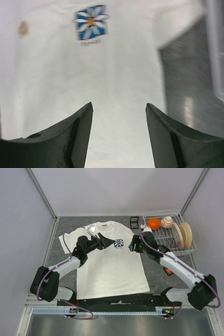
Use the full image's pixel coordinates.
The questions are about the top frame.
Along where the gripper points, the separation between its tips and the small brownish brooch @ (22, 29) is 0.31 m.
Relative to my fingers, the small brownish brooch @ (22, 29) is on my left.
